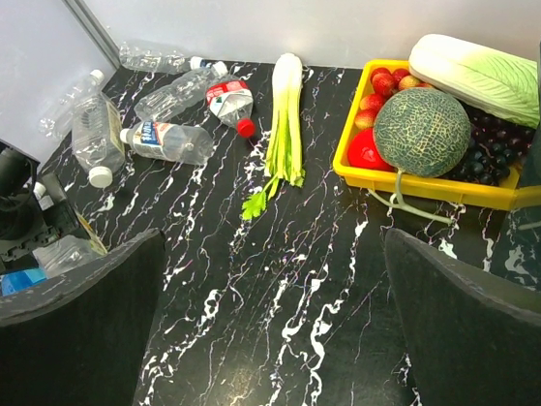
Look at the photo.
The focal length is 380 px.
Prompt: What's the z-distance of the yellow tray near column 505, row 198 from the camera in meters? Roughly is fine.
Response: roughly 0.50 m

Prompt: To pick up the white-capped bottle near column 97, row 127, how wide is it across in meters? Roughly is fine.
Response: roughly 0.09 m

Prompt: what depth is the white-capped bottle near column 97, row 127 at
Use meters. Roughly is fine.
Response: roughly 0.75 m

